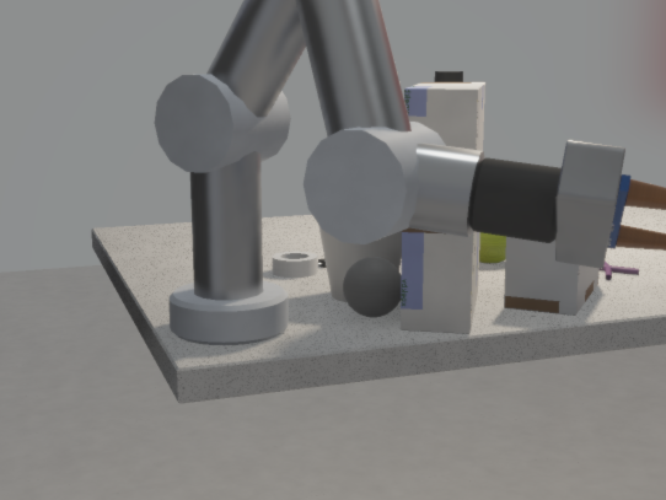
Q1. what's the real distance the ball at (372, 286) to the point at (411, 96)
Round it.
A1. The distance is about 0.17 meters.

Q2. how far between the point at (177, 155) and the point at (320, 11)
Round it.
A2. ~0.18 meters

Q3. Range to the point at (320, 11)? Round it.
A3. It's roughly 0.71 meters from the lens.

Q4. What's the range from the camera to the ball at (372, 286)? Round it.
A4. The camera is 0.87 meters from the ball at (372, 286).

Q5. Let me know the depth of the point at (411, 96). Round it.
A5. Roughly 0.81 meters from the viewpoint.

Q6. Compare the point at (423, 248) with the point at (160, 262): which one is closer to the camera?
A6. Closer: the point at (423, 248)

